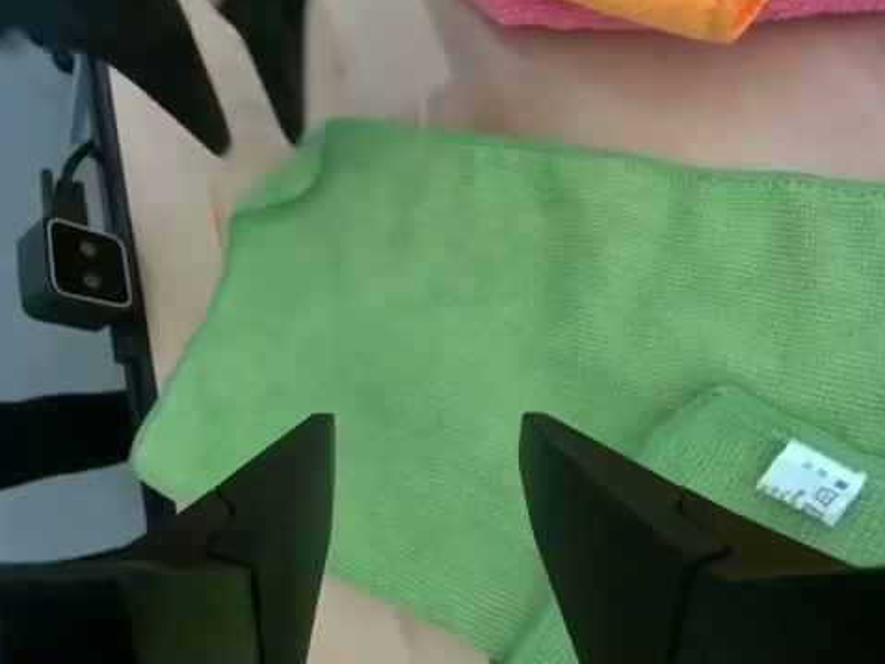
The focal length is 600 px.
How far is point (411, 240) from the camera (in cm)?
25.7
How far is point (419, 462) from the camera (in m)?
0.238
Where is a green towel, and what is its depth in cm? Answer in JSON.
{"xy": [497, 311], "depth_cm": 23.4}
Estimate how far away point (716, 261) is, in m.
0.203
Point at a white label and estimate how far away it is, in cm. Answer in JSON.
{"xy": [809, 482], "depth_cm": 17.6}
